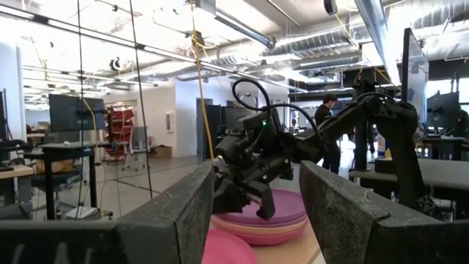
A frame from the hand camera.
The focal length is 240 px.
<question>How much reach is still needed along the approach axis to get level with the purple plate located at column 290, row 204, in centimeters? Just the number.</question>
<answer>31.1</answer>
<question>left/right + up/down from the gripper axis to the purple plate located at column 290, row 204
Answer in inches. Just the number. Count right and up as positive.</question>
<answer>3.9, -9.7</answer>
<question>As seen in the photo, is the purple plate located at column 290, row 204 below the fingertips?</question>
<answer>yes</answer>
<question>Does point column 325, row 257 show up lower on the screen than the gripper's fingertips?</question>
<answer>yes</answer>
